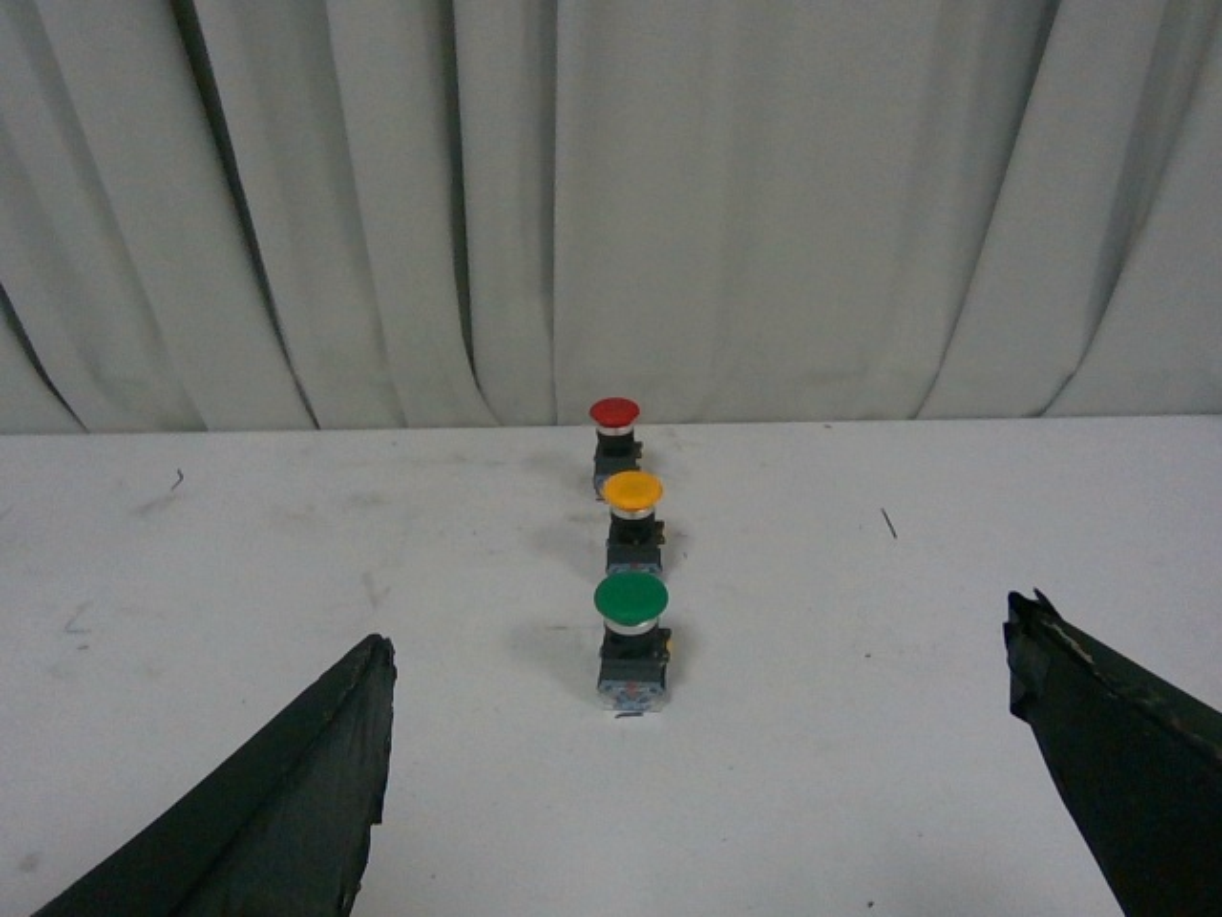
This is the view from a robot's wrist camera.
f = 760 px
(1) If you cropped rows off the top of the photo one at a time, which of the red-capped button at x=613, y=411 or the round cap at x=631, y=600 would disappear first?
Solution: the red-capped button
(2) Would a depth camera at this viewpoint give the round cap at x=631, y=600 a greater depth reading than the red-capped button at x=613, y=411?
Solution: no
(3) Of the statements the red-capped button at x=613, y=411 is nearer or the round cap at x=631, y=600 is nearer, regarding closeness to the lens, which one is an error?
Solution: the red-capped button is nearer
